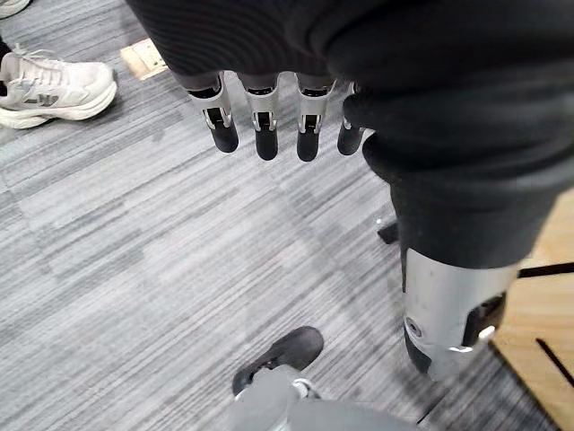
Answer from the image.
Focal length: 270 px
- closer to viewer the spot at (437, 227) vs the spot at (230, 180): the spot at (437, 227)
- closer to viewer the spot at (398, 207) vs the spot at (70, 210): the spot at (398, 207)
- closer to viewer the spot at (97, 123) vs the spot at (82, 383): the spot at (82, 383)
